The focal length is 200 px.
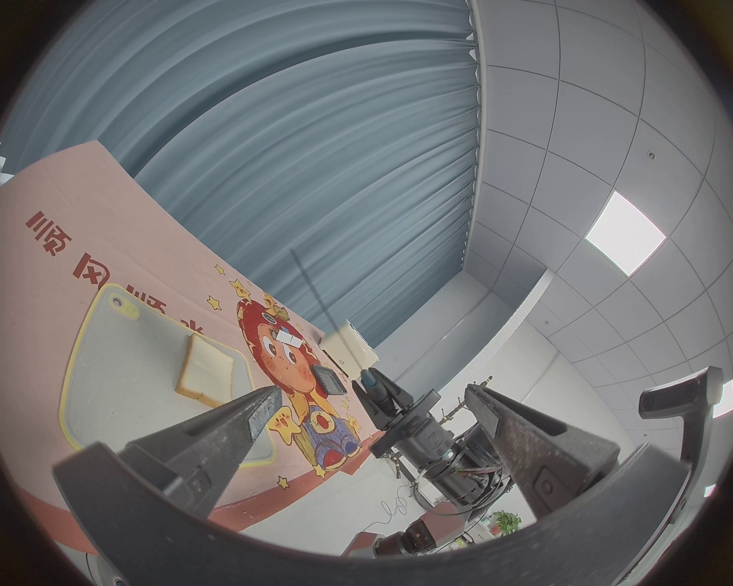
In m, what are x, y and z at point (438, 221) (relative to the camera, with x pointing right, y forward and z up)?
(0.771, 1.966, 0.751)

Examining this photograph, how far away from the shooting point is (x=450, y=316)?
3025mm

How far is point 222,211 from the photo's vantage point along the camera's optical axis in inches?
31.60

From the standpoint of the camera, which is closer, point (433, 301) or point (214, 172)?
point (214, 172)

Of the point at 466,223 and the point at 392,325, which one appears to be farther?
the point at 392,325

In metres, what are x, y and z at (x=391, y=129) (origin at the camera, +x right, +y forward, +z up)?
(0.160, 1.025, 1.020)

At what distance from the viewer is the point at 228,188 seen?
2.541 feet

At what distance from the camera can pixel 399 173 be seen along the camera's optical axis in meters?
1.29

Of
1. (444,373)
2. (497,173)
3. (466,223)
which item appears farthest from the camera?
(444,373)

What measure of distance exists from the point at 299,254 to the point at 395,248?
0.93 metres

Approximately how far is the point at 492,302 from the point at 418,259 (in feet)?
5.64

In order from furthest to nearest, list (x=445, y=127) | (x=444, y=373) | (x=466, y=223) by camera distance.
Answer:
(x=444, y=373), (x=466, y=223), (x=445, y=127)

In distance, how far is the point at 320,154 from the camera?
919mm

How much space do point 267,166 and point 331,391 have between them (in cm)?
102.8

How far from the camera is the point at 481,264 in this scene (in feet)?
9.18

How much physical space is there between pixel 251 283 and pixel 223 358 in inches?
16.26

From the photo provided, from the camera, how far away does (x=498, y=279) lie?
2.67 metres

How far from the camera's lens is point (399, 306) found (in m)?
2.68

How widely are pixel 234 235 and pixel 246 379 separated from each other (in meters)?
0.93

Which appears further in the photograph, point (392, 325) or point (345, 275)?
point (392, 325)

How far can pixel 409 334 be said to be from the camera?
3071 millimetres

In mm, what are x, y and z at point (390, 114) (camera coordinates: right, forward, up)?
(149, 942, 1069)

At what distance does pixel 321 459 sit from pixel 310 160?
1.19 metres
